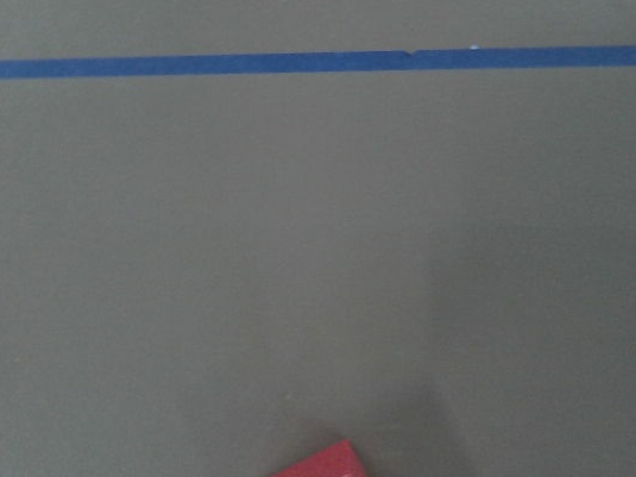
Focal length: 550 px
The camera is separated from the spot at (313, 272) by 0.267 m.
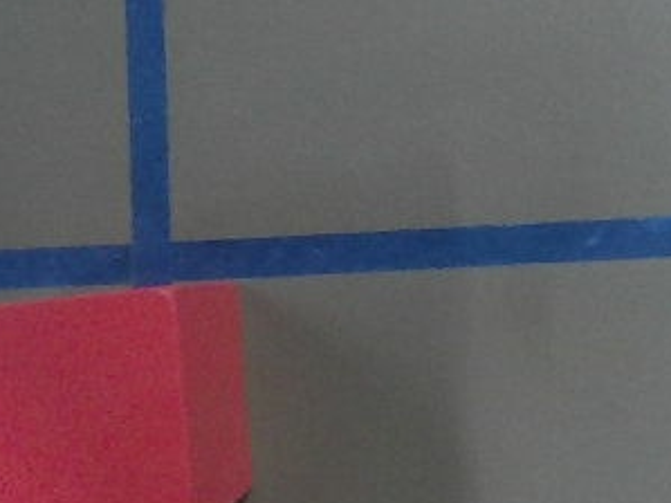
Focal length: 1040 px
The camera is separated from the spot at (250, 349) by 0.263 m.
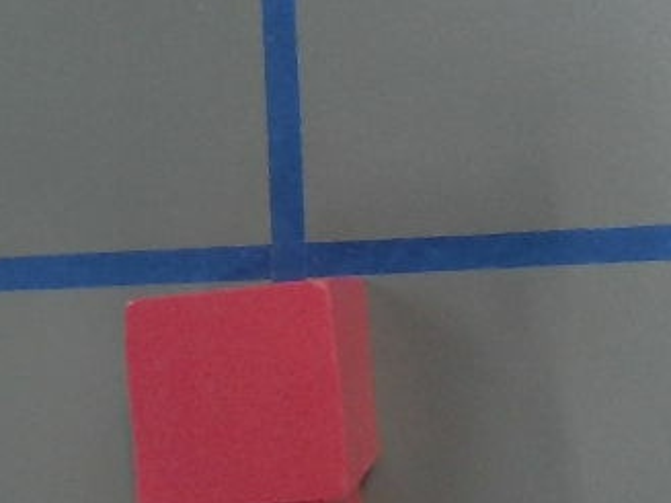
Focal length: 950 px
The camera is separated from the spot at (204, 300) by 0.231 m.
